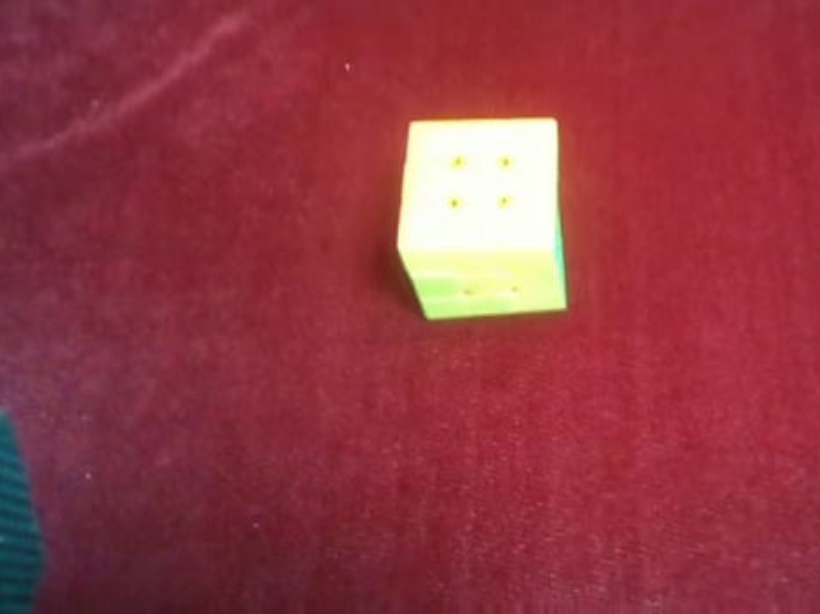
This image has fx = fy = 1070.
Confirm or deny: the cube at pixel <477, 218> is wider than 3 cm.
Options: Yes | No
Yes
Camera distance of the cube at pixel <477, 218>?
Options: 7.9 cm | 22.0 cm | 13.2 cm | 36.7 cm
36.7 cm
